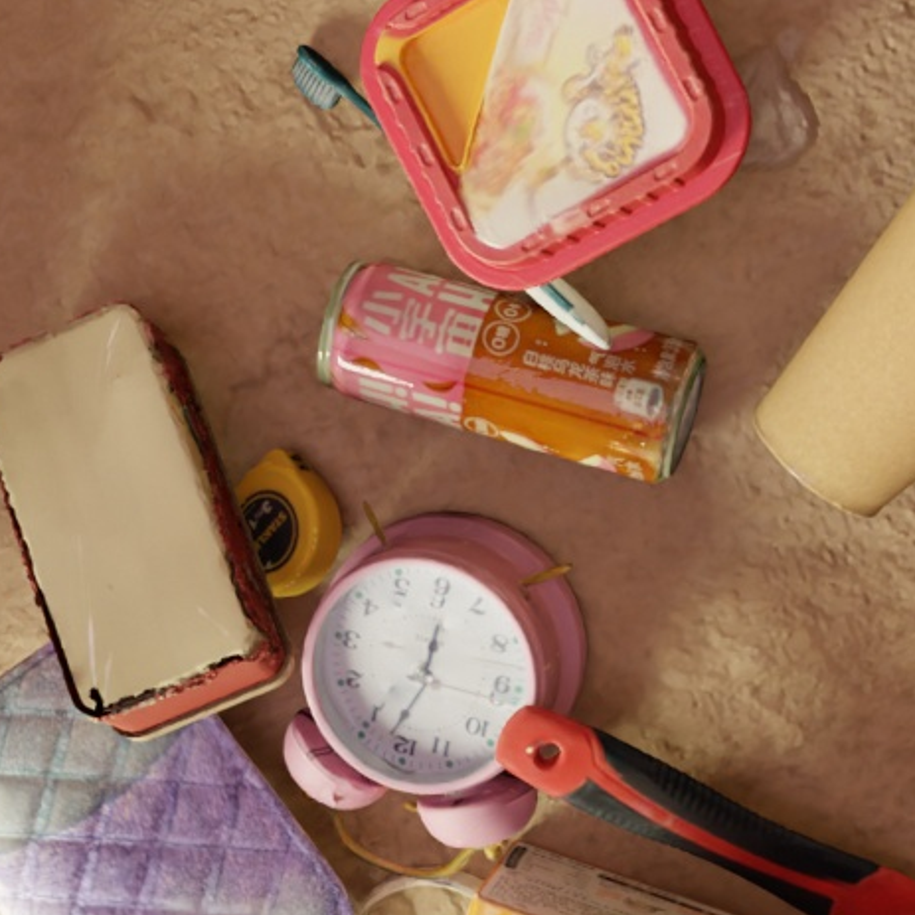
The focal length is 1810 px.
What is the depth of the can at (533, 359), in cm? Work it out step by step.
Endpoints: (323, 317), (695, 420)
Physical size ≈ 15.5 cm
Apparent size = √((695 − 323)² + (420 − 317)²) = 386 px
Distance = focal length × physical size / apparent size = 1810 × 15.5 / 386 = 72.7 cm
